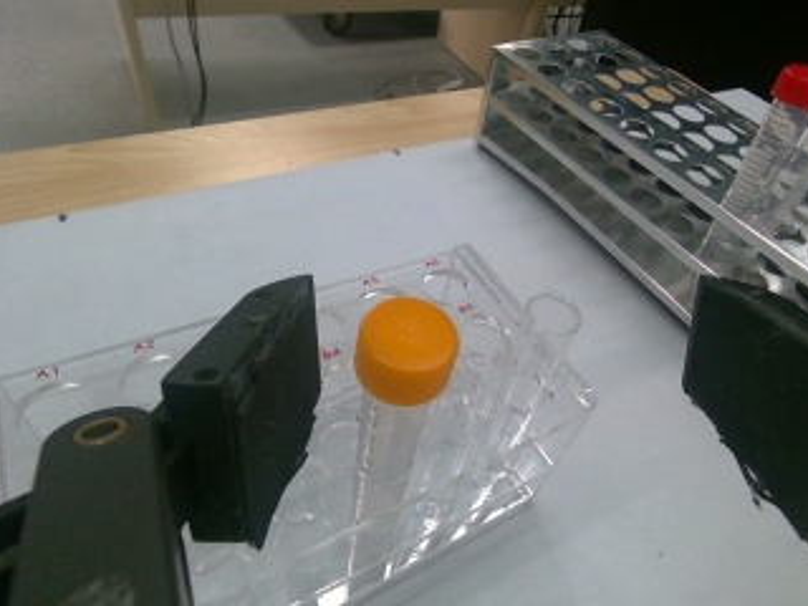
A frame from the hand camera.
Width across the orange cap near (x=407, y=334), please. 1.9 centimetres
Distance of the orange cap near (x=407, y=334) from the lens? 11.0 centimetres
